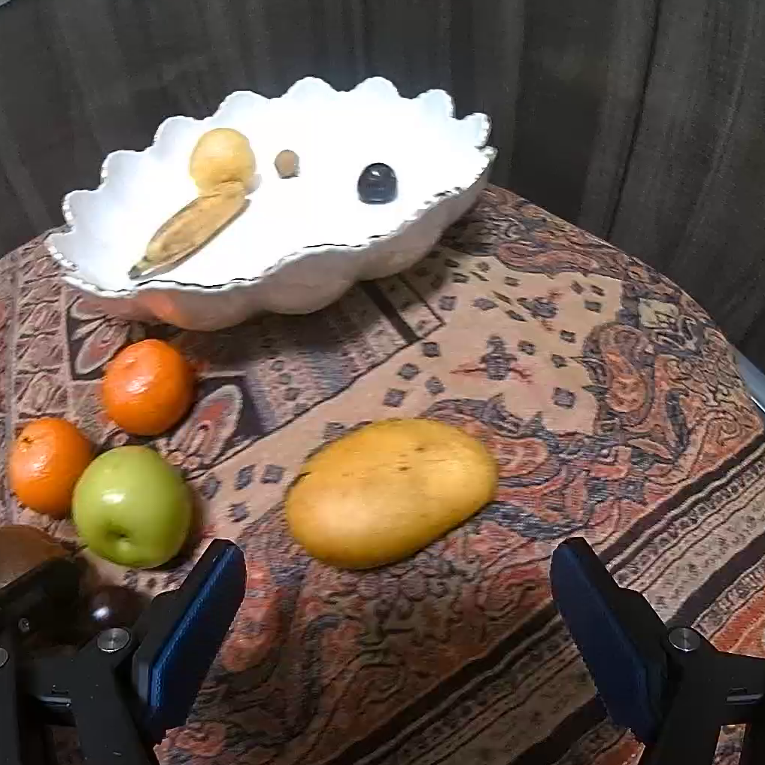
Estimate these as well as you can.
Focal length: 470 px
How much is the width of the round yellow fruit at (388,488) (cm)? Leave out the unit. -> 4.7
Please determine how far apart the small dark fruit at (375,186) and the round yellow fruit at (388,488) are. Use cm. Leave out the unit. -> 22.4
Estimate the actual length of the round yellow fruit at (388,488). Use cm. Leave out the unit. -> 7.1
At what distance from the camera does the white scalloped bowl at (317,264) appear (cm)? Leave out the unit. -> 17.3
